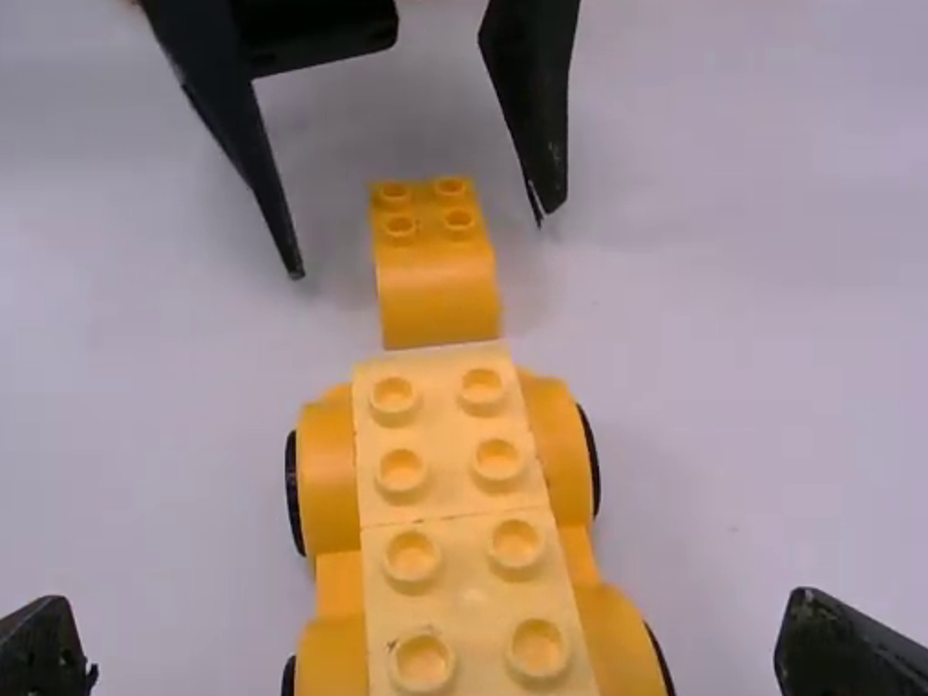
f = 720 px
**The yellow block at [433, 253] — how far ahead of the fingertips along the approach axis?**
117 mm.

